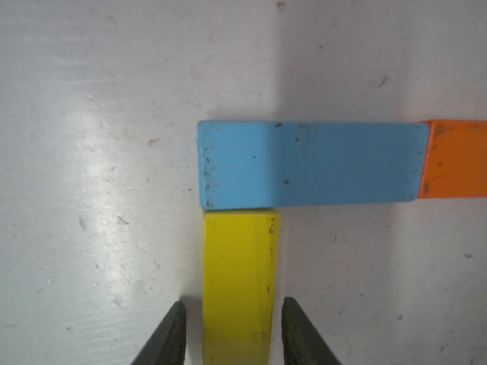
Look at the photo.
The blue block @ (309, 163), left or right of the fingertips, and how much (centimeters)? Tell me briefly.
Should be 2.8 cm to the right.

Work out how far left or right the orange block @ (466, 160) is from the claw. Use centimeters. Tell me briefly.
Just about 9.2 cm to the right.

how much further does the gripper need to advance to be level with the blue block @ (309, 163)
Use centimeters. Tell me briefly.
That'd be 1.1 cm.

Depth reading at the orange block @ (466, 160) (centimeters)? Tell me briefly.
It's about 8.3 cm away.

